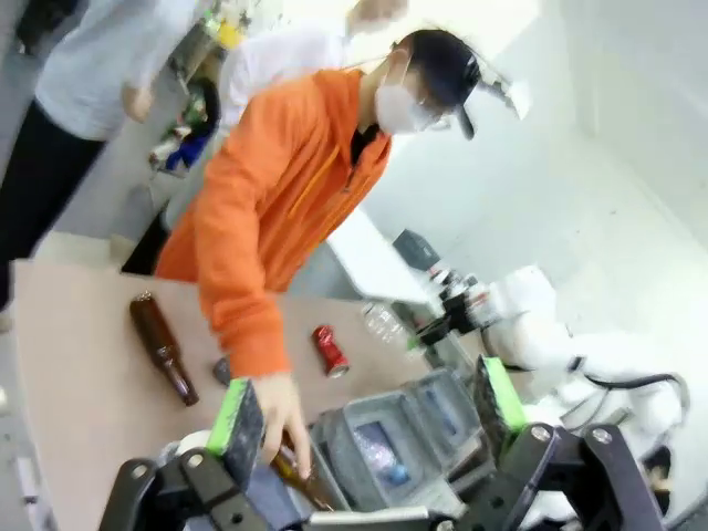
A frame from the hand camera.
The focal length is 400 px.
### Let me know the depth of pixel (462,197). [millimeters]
3097mm

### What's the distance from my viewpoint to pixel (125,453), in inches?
17.2in

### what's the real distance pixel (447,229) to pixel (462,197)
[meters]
0.381m

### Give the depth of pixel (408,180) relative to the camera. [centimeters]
258.2cm

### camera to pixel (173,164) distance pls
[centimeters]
209.3cm

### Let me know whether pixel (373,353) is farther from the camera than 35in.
yes

